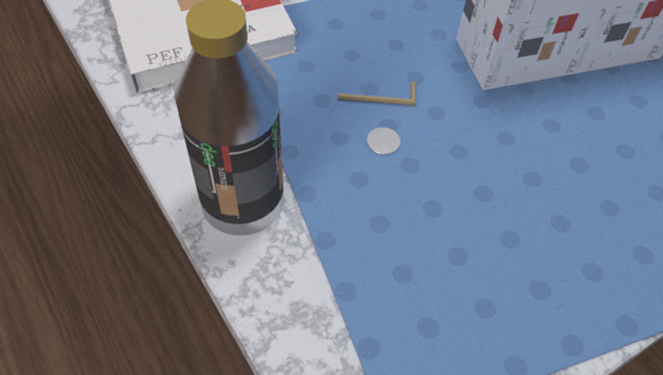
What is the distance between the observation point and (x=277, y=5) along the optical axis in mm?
548

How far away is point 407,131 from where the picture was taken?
502mm

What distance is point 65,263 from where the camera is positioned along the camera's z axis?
111.1 cm

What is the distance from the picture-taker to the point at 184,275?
3.626 ft

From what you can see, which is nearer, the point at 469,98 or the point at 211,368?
the point at 469,98

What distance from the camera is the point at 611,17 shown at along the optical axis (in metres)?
0.497

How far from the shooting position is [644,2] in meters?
0.493

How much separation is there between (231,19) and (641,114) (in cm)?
35.0

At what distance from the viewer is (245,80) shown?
1.142ft

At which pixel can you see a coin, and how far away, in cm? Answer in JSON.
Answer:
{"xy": [383, 141], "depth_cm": 49.4}

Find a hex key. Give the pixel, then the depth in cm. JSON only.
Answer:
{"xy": [384, 99], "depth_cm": 51.5}

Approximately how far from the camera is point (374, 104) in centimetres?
51.7

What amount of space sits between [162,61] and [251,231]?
160 mm

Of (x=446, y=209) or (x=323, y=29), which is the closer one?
(x=446, y=209)

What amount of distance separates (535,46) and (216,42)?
0.278 m

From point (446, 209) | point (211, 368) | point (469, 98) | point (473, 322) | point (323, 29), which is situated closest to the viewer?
point (473, 322)

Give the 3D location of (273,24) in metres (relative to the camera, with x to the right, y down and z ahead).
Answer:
(-0.047, -0.132, 0.535)

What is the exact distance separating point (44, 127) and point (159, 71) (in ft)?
2.869

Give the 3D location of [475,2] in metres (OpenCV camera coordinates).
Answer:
(0.111, -0.143, 0.510)
